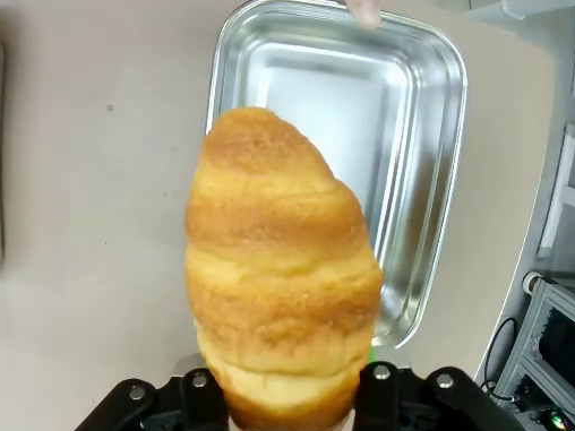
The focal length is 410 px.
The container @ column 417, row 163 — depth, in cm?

23.9 cm.

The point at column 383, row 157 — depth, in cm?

25.3 cm.

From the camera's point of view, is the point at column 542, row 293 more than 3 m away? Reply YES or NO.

NO.

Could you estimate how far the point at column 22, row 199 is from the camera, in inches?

9.1 in.

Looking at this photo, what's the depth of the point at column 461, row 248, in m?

0.278 m.

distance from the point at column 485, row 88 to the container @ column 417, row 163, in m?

0.079 m.

